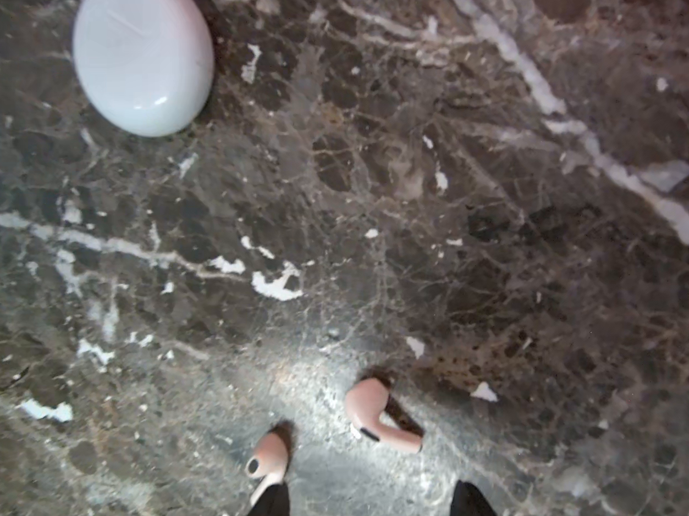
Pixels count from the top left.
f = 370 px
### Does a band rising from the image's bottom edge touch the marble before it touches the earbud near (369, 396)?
No.

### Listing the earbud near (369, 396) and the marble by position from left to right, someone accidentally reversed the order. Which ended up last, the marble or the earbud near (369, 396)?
The marble.

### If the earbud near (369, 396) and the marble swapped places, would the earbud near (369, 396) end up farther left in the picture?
Yes.

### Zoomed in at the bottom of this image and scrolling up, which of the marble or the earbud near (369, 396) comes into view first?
The earbud.

